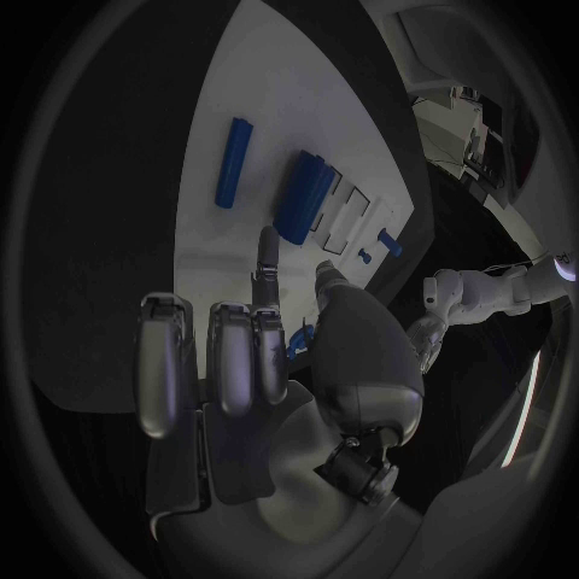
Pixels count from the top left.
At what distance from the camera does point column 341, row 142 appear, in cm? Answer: Point column 341, row 142 sits about 13 centimetres away.
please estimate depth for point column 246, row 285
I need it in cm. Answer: About 17 centimetres from the camera.
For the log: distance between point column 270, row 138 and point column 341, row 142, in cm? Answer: It's about 8 centimetres.
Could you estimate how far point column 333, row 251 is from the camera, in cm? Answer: Close to 19 centimetres.
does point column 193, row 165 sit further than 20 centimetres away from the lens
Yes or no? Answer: no
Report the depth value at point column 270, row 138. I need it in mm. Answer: That's 105 millimetres.
